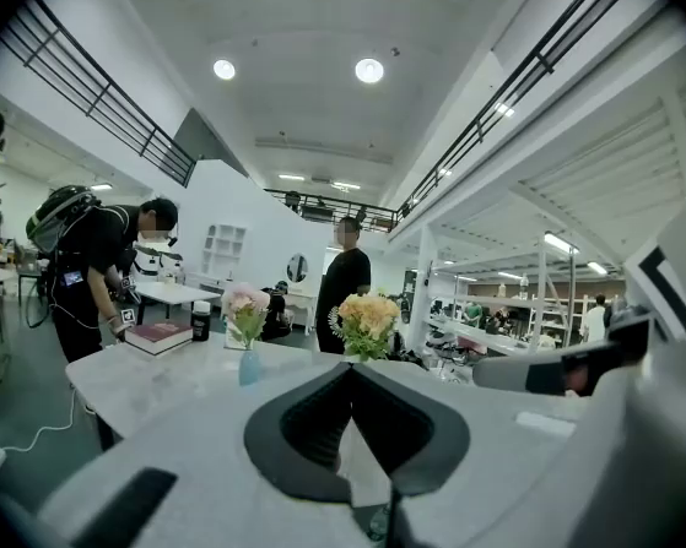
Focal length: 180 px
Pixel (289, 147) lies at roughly 6.14 m from the camera.
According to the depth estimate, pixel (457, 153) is 2.47 m from the camera.
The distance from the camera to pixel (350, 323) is 0.41 m.
